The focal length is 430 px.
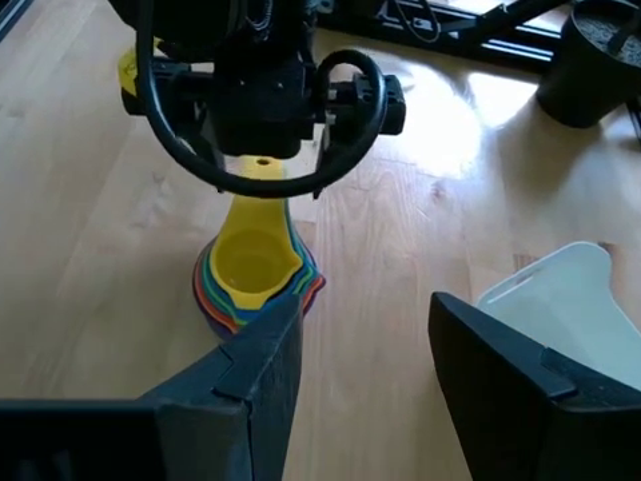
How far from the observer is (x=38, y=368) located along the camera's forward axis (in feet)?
0.97

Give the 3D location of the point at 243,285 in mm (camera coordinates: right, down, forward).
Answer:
(-50, 29, 286)

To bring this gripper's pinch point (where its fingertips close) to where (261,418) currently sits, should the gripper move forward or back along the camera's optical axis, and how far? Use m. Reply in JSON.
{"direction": "back", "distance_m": 0.043}

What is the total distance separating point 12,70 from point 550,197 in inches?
21.85

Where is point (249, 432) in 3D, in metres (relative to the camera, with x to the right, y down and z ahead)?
(-0.010, 0.027, 0.060)

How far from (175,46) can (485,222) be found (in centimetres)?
31.8

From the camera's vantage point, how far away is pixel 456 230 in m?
0.40

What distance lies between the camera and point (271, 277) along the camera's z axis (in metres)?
0.29

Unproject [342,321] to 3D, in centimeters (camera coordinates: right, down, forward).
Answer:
(1.8, 6.4, 34.2)

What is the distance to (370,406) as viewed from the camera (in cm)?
31.1

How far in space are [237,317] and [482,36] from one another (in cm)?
45.9

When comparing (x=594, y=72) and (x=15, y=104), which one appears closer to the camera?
(x=15, y=104)

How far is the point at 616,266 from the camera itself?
0.41 m

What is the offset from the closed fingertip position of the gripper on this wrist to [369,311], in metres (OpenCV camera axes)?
(0.027, 0.038, 0.240)

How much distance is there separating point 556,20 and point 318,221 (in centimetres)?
47.9

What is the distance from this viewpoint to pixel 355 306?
1.149 ft

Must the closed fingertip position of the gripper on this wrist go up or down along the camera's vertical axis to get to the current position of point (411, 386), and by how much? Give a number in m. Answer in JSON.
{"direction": "down", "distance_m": 0.090}

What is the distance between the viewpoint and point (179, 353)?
313 mm

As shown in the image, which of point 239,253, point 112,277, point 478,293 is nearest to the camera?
point 239,253

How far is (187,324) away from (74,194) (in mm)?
155

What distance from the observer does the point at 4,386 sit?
0.29 metres

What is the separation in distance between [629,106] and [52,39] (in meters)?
0.69

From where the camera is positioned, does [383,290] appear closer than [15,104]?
Yes

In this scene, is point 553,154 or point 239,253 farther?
point 553,154

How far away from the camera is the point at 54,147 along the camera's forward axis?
38.8 cm

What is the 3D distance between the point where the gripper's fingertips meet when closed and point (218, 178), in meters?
0.10

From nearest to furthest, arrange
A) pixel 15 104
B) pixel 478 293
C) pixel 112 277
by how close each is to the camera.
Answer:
pixel 112 277, pixel 478 293, pixel 15 104
